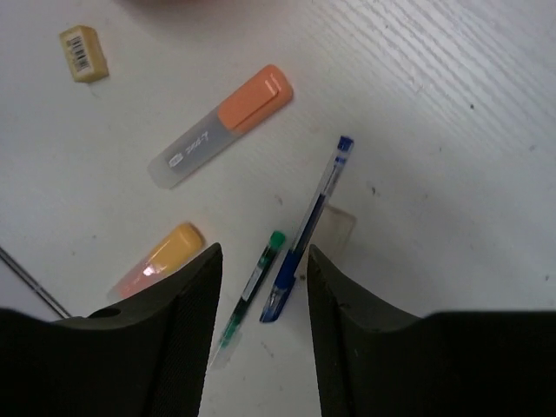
How far does the orange marker at pixel (267,91) sit from the green pen at pixel (228,339)? Answer in m.
0.198 metres
Tell me how wide the orange marker at pixel (267,91) is. Answer in m.
0.023 metres
distance camera the blue pen at pixel (284,281)
Answer in m.
0.241 metres
